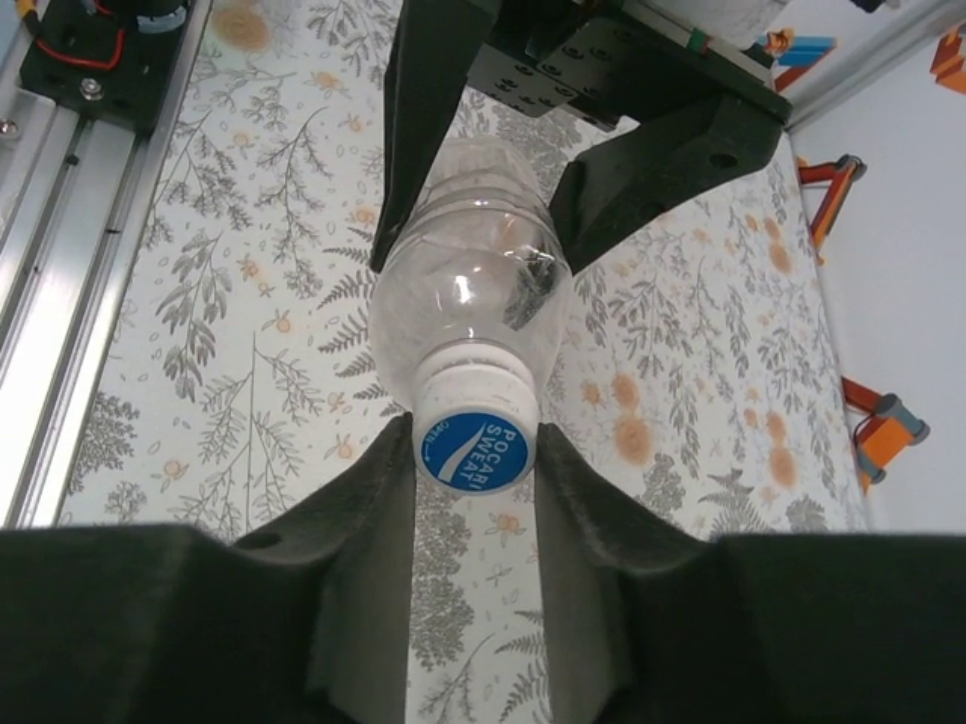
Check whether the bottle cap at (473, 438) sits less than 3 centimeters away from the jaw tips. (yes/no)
Yes
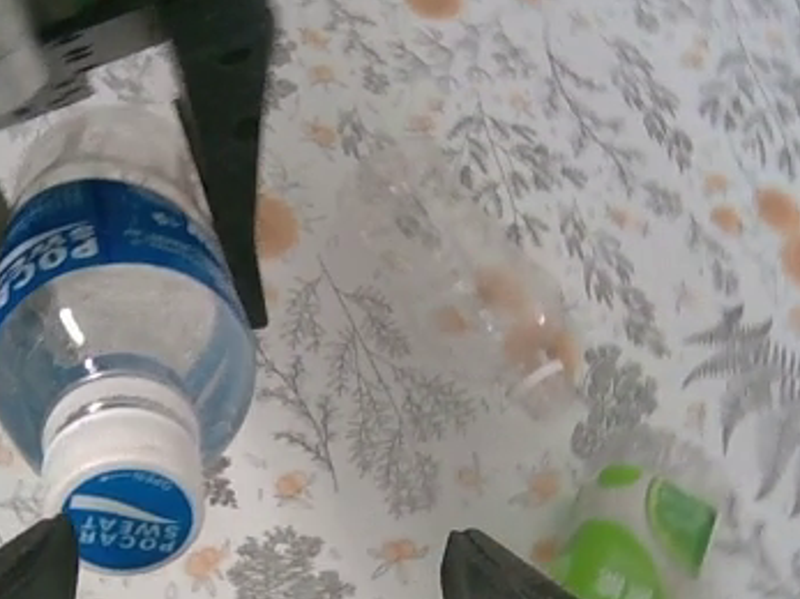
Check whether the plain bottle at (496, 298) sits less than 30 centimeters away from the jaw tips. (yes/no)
No
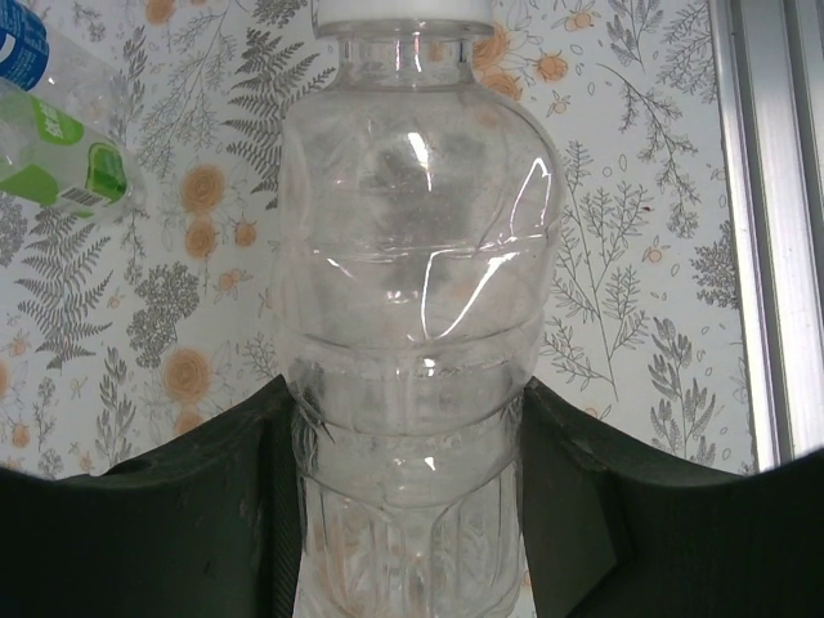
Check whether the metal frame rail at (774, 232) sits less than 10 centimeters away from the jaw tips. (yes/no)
No
